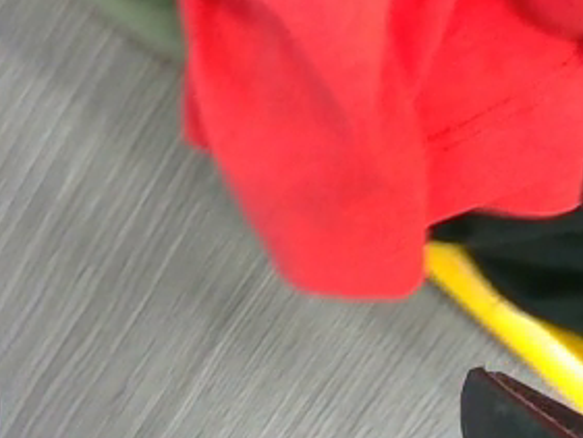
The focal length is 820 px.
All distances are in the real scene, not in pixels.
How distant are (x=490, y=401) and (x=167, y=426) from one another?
21.4 cm

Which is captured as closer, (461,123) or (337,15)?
(337,15)

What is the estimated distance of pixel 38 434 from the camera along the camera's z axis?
0.328 meters

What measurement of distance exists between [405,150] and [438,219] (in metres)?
0.032

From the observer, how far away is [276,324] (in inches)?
12.54

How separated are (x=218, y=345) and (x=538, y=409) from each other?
21.6 centimetres

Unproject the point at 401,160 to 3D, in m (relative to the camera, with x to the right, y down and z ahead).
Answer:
(0.024, -0.013, 0.184)

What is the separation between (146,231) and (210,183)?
32 mm

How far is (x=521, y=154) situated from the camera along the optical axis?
19.4 centimetres

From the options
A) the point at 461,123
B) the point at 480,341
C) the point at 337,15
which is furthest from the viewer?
the point at 480,341

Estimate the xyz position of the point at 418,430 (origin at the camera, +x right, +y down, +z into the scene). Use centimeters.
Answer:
(4.9, 8.3, 31.5)

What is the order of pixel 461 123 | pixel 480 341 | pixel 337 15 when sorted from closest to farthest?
1. pixel 337 15
2. pixel 461 123
3. pixel 480 341

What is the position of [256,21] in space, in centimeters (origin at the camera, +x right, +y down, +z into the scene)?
(-0.9, -4.6, 19.7)

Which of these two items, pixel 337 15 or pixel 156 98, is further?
pixel 156 98

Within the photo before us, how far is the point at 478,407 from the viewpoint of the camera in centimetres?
14.0

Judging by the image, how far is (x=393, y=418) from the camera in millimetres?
316

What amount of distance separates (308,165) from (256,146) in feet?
0.060

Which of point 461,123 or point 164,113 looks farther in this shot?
point 164,113

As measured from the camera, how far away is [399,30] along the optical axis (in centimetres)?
18.0

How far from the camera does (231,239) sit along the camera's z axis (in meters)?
0.320

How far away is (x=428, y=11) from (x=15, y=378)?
235mm

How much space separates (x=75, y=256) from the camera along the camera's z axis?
32.5 cm

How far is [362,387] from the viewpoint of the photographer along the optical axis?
316mm
